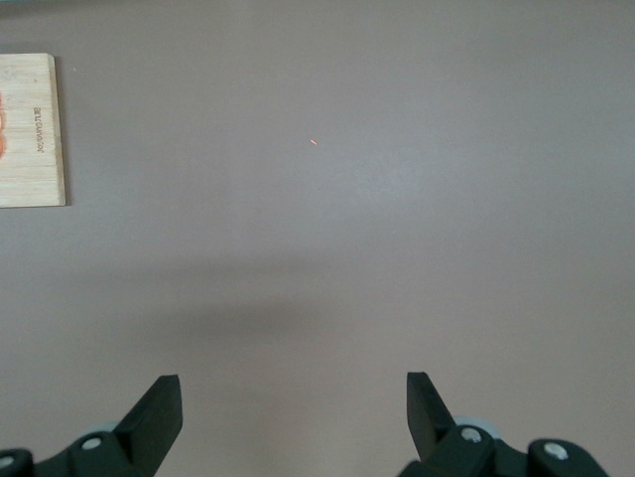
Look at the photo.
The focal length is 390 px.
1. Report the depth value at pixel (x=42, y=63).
60 centimetres.
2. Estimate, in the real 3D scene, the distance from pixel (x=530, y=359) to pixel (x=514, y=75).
47 centimetres.
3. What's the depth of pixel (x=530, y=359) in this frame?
65 centimetres.
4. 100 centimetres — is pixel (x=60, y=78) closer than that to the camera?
Yes.
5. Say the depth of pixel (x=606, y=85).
61 centimetres.
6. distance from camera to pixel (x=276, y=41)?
61 centimetres.
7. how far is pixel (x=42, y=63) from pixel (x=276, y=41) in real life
37 centimetres.
